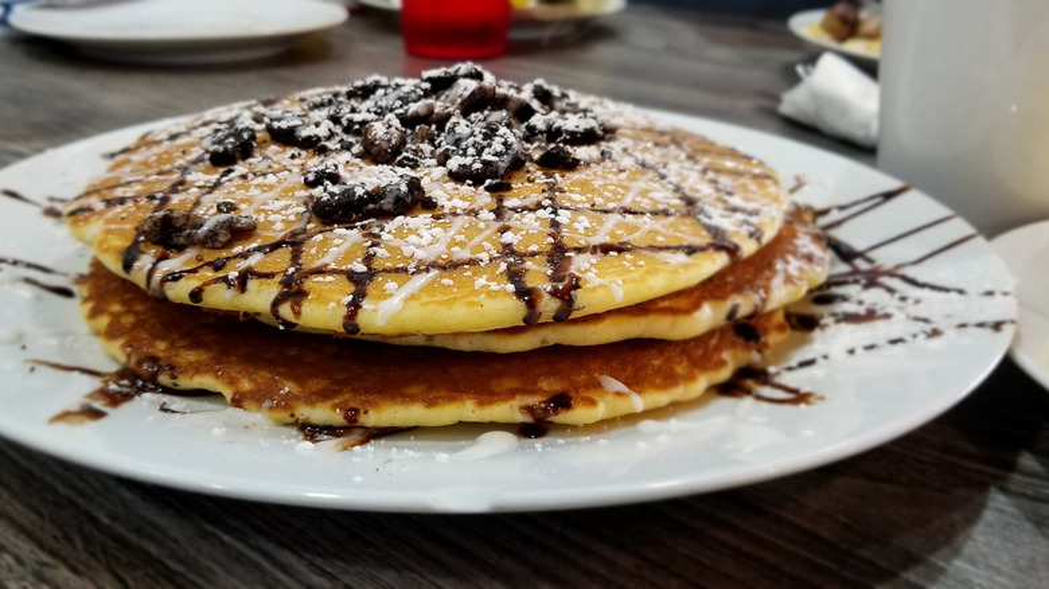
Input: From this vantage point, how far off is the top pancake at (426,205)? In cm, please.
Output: roughly 30.2 cm
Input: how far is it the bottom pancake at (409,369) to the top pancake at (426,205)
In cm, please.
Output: roughly 4.6 cm
